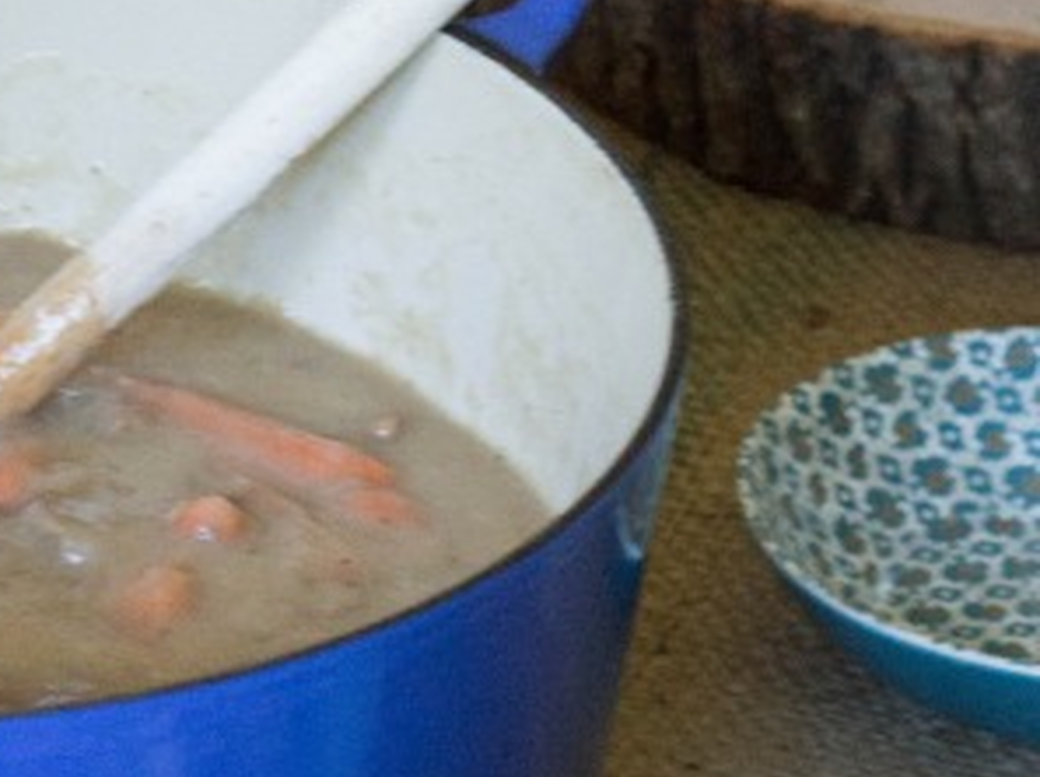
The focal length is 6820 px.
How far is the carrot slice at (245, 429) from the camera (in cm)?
122.5
